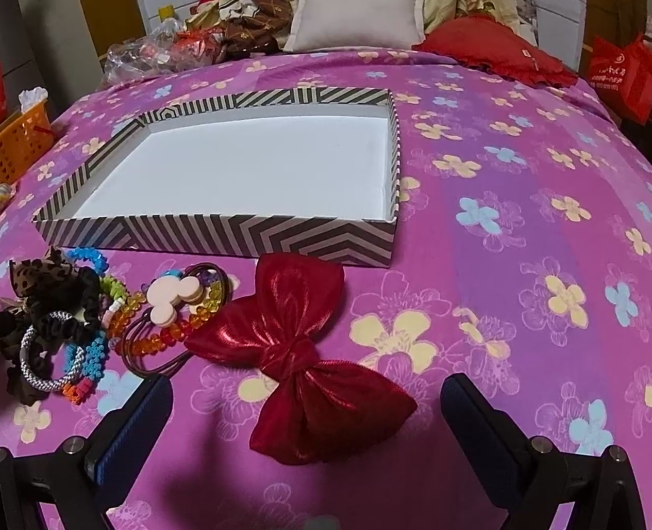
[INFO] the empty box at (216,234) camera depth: 18.6 centimetres
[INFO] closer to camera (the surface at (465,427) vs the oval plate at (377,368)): Oval plate not visible
